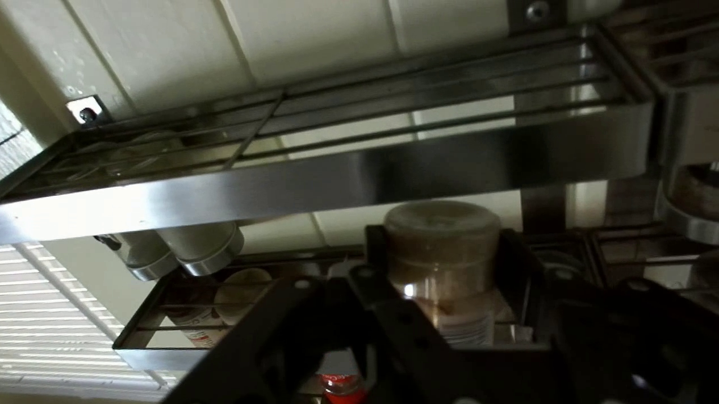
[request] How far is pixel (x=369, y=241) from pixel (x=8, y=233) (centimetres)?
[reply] Straight line: 20.1 centimetres.
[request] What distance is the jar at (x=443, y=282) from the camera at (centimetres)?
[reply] 15.4 centimetres, roughly.
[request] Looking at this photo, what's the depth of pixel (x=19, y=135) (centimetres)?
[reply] Depth: 25.7 centimetres.
